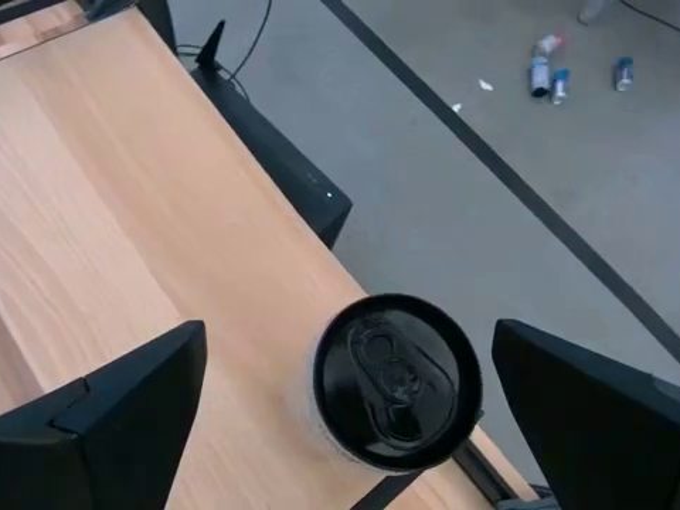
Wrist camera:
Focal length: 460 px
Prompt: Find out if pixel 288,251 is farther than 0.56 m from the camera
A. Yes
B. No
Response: B.

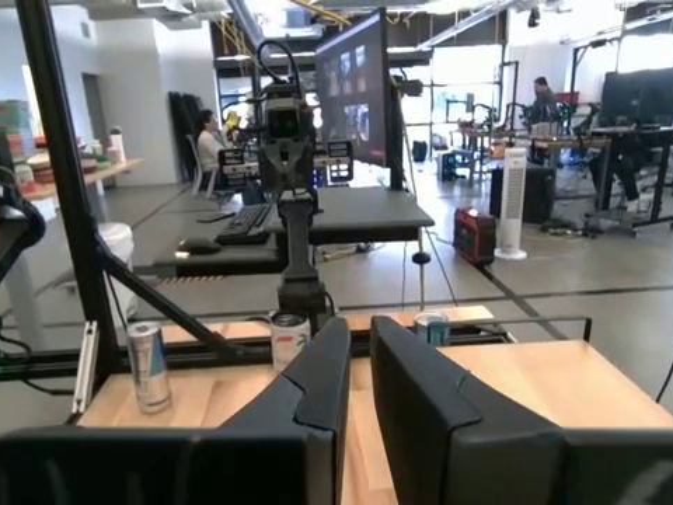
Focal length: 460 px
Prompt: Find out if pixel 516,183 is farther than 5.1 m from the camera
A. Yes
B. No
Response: B.

